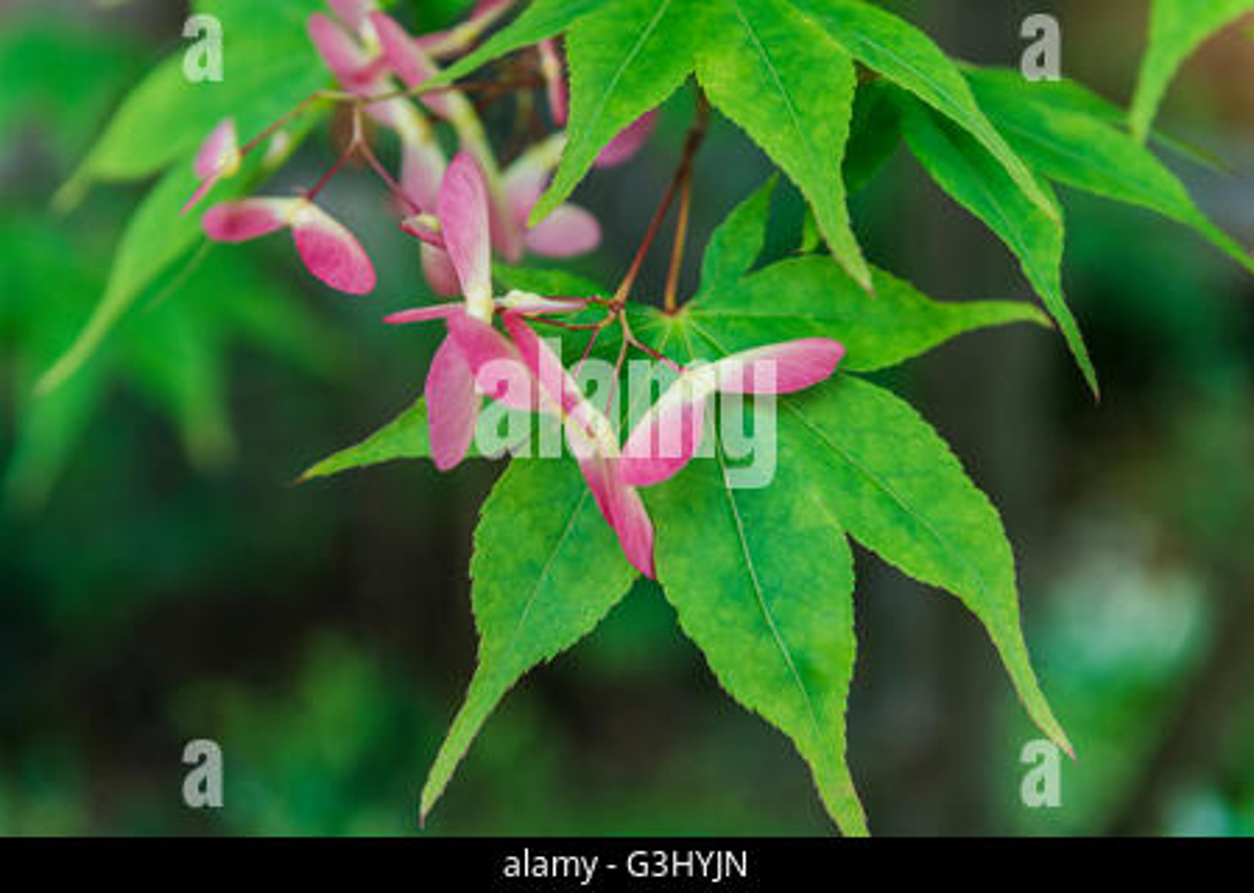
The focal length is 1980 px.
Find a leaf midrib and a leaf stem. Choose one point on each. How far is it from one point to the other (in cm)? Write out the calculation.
Leaf midrib: pixel (758, 584), depth: about 17.8 cm
Leaf stem: pixel (668, 193), depth: about 19.5 cm
Difference in the image plane: about 3.8 cm
Depth difference = 19.5 - 17.8 = 1.7 cm
Total distance = sqrt(difference in the image plane^2 + depth difference^2) = sqrt(3.8^2 + 1.7^2) = 4.2 cm
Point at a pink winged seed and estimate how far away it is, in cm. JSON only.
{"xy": [467, 227], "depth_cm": 18.1}
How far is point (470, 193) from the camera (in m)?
0.180
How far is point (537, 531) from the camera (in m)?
0.180
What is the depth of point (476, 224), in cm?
18.1
